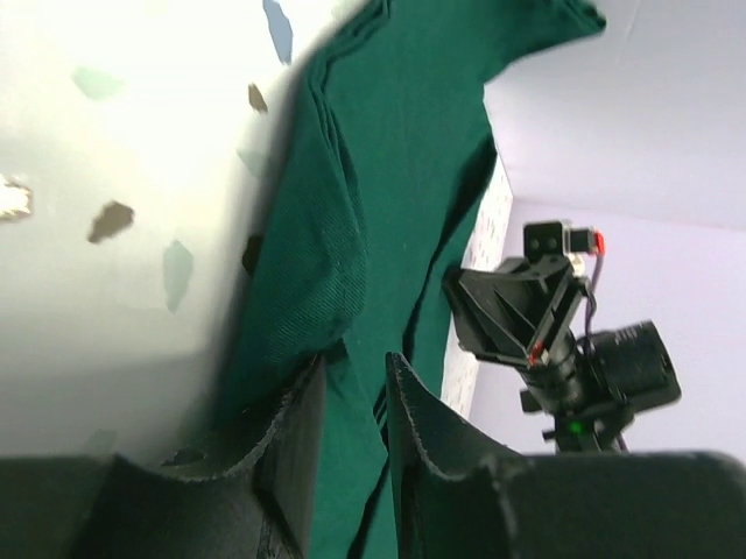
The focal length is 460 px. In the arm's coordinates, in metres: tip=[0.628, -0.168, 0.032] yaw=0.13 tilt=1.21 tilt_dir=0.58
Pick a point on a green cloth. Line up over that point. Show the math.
Green cloth: at (389, 165)
Where the gripper would land: (337, 353)
Gap right in the picture ≈ 0.051 m
Gap up in the picture ≈ 0.053 m
Picture right, in the arm's axes = (cos(yaw), sin(yaw)) = (cos(0.13), sin(0.13)) = (0.992, 0.130)
Picture up, in the arm's axes = (-sin(yaw), cos(yaw)) = (-0.130, 0.992)
Move = gap right * picture right + gap up * picture up = 0.051 * (0.992, 0.130) + 0.053 * (-0.130, 0.992) = (0.044, 0.059) m
Goal = tip + move = (0.628, -0.168) + (0.044, 0.059) = (0.672, -0.109) m
Distance to move = sqrt(0.044^2 + 0.059^2) = 0.074 m
Lined up already (within 0.02 m)? 0.074 >= 0.02, so no
